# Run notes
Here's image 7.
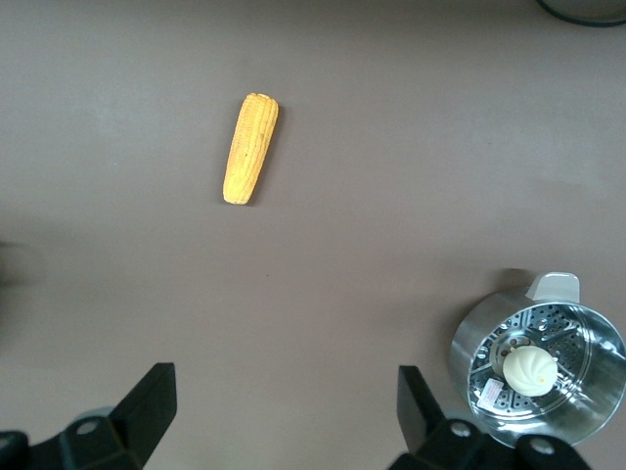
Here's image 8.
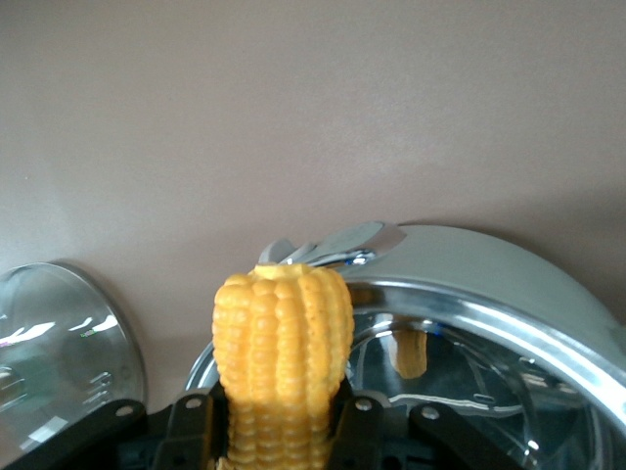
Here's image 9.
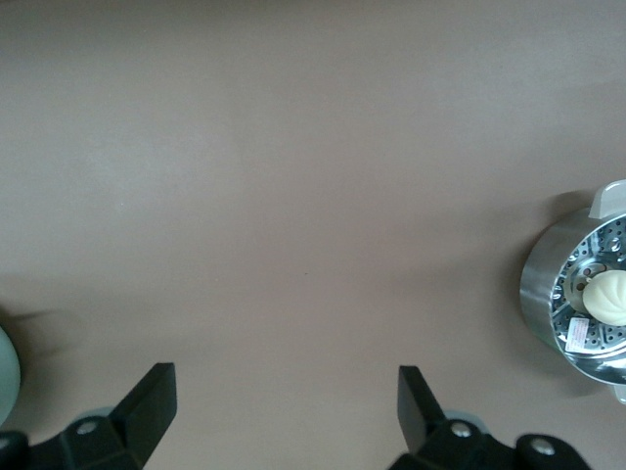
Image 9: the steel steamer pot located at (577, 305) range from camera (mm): 563
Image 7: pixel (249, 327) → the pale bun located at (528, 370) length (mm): 440
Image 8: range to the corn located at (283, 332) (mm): 123
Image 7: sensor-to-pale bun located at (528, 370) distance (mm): 578
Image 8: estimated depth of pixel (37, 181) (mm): 417
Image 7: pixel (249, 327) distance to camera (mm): 611
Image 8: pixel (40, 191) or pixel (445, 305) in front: pixel (445, 305)
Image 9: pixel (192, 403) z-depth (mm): 595
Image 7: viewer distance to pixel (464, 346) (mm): 583
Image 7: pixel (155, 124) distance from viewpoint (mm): 555
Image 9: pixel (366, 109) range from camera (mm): 520
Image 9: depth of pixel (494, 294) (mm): 566
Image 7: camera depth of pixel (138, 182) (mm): 569
